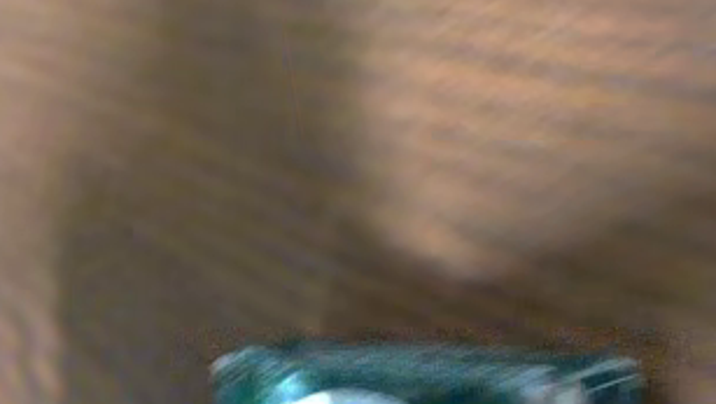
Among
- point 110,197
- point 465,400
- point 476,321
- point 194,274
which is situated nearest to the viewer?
point 465,400

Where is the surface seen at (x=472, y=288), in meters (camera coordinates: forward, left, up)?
(0.119, -0.018, -0.014)

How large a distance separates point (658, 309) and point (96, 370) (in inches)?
5.70

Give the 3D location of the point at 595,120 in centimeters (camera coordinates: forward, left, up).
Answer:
(10.6, -3.4, 1.2)

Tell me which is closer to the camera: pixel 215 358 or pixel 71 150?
pixel 215 358

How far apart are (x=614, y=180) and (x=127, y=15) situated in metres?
0.13

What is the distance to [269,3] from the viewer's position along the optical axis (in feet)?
0.51

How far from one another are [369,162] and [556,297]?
0.04 m

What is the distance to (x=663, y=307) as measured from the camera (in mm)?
98

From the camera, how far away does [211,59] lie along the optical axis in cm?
16.7

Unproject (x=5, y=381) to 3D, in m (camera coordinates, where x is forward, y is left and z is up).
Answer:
(0.226, 0.102, -0.053)

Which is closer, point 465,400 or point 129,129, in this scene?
point 465,400

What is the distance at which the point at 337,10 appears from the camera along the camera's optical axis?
143 millimetres

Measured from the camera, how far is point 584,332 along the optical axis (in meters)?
0.11

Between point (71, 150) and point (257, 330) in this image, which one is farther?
point (71, 150)

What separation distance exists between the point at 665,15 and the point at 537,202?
31 mm

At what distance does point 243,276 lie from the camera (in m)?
0.16

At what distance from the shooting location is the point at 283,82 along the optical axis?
15.2cm

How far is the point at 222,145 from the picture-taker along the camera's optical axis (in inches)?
6.43

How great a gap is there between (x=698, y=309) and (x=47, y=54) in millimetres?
184

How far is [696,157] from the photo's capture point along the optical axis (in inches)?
3.80

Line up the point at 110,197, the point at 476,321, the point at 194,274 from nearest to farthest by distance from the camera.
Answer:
the point at 476,321 < the point at 194,274 < the point at 110,197

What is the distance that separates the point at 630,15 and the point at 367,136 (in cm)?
5.0
